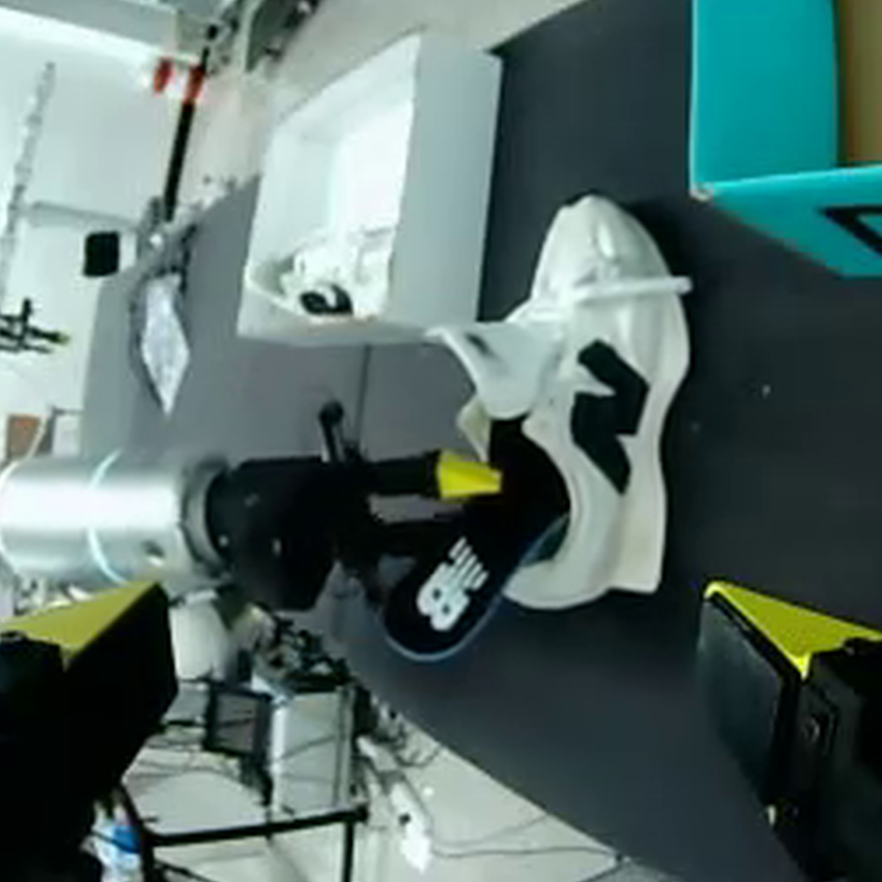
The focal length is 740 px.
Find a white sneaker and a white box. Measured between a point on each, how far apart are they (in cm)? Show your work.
White sneaker: at (586, 365), depth ≈ 46.5 cm
White box: at (344, 166), depth ≈ 97.2 cm
Difference across the image ≈ 33.1 cm
Depth difference = 97.2 − 46.5 = 50.7 cm
Distance = √(difference across the image² + depth difference²) = √(33.1² + 50.7²) = 60.5 cm
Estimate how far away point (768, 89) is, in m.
0.35
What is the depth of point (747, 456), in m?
0.43
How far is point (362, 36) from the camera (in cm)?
297.2
